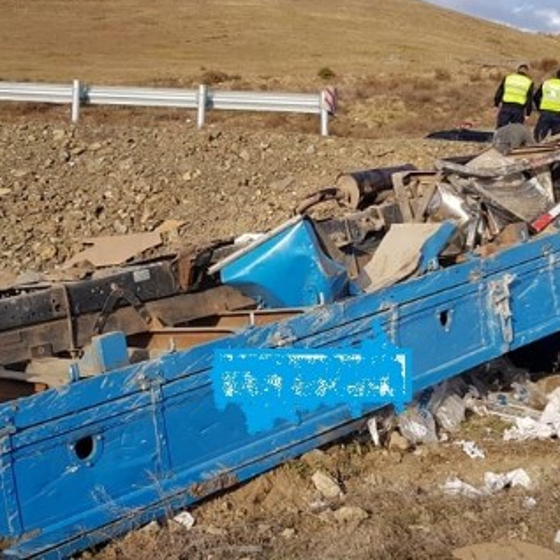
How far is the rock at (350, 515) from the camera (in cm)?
465.2
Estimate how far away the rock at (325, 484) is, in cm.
498.4
